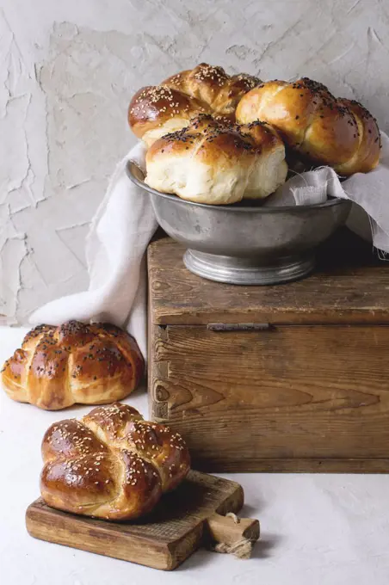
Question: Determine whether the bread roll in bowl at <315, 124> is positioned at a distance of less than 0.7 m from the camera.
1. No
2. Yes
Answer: 1. No

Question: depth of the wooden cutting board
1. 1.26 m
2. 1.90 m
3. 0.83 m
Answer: 1. 1.26 m

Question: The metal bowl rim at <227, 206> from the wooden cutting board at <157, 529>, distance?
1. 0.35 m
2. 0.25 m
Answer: 1. 0.35 m

